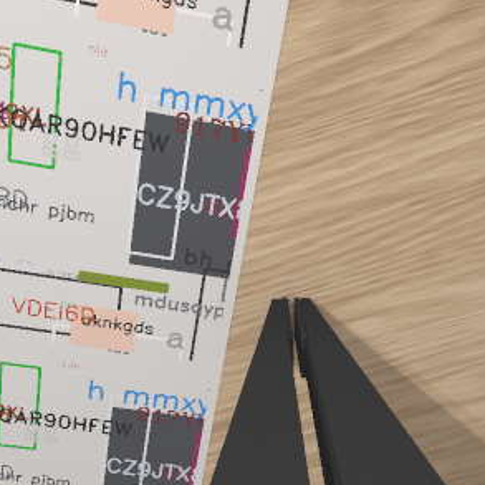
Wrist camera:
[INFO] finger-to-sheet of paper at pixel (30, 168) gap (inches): 3.4
